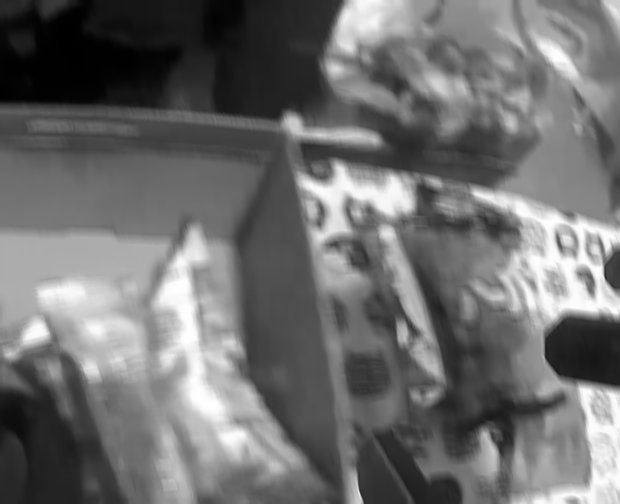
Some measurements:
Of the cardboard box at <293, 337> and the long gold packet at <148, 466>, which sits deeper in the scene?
the cardboard box
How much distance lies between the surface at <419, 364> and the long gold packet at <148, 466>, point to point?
19.6 cm
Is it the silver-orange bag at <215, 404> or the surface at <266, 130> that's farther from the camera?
the surface at <266, 130>
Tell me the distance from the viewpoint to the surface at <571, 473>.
33.0 cm
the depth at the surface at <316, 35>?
45.3 cm
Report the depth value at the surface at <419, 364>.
31.9 cm
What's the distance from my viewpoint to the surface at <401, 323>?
33.2 cm
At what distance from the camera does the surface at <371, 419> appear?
29.8 cm
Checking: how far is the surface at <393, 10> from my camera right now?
62.0 cm
